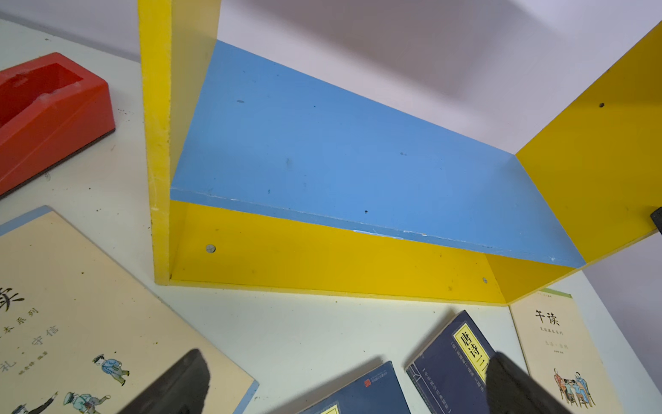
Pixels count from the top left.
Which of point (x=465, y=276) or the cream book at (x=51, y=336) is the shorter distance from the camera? The closer one is the cream book at (x=51, y=336).
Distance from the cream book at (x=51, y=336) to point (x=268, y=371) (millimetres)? Somewhere around 176 millimetres.
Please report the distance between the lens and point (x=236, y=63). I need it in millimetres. That's 296 millimetres.
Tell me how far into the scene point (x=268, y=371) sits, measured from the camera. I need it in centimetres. Roughly 28.7 centimetres from the viewpoint.
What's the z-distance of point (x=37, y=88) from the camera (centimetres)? That's 29.8 centimetres.
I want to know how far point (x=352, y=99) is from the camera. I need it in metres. Looks like 0.358 metres.
